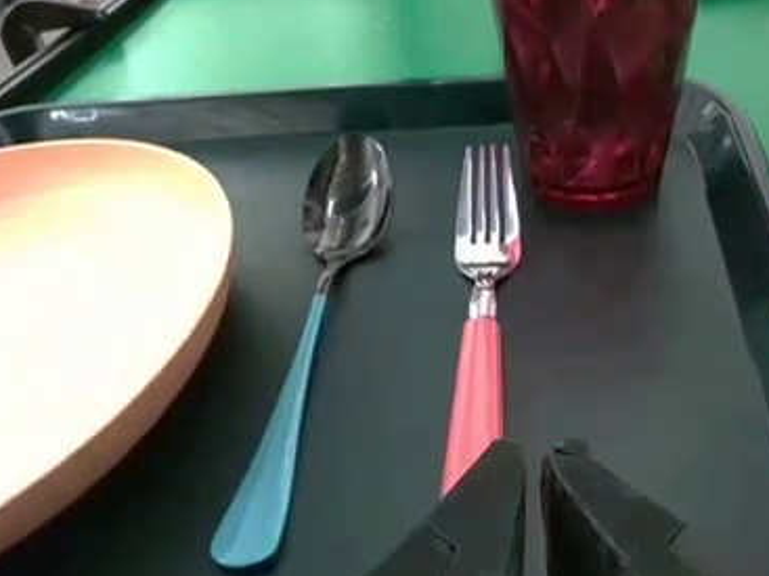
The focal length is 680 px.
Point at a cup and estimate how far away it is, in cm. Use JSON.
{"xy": [596, 19], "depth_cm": 23.3}
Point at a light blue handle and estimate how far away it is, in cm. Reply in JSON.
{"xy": [246, 541], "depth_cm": 18.1}
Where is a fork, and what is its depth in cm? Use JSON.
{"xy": [489, 246], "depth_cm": 26.2}
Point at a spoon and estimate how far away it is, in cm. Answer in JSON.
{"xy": [348, 189], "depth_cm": 28.1}
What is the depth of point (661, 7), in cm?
23.3
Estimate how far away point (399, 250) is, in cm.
27.0
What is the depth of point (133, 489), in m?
0.201
